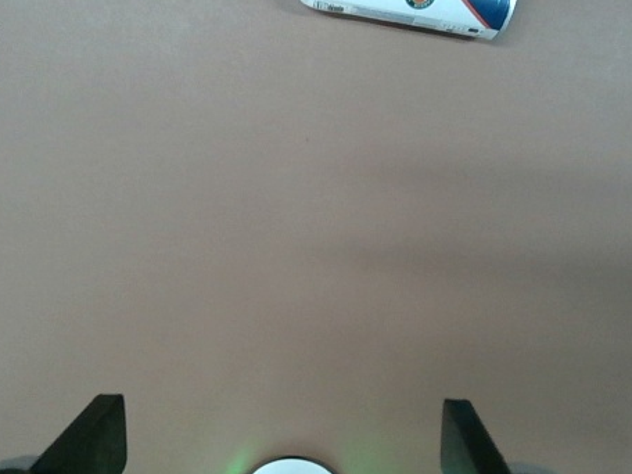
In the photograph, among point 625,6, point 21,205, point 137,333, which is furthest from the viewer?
point 137,333

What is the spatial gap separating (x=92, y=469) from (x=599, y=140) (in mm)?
653

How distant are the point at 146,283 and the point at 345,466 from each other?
378 millimetres

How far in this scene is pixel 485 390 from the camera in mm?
727

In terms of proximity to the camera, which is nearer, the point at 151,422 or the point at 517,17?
the point at 517,17

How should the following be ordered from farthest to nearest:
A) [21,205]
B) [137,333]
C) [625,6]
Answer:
[137,333]
[21,205]
[625,6]

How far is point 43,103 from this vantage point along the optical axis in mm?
612

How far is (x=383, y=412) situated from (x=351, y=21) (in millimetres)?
502

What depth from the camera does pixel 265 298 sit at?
685 mm

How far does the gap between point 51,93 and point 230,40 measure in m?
0.215

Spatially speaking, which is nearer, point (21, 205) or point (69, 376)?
point (21, 205)

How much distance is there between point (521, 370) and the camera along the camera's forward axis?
718 mm

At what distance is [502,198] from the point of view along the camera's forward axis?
64.7 cm

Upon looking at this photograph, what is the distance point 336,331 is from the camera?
69.9cm

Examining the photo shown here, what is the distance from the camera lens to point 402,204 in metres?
0.649

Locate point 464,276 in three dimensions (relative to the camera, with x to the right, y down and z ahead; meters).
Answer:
(0.188, 0.050, 0.678)

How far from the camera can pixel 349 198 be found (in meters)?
0.647

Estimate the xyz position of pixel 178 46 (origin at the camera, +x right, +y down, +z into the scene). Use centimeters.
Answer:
(-15.4, -21.3, 59.4)

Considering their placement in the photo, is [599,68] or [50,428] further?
[50,428]

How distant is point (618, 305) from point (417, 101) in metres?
0.375

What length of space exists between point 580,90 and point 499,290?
257mm

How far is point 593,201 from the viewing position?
0.649 metres

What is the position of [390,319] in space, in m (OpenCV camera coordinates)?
(0.096, 0.106, 0.694)
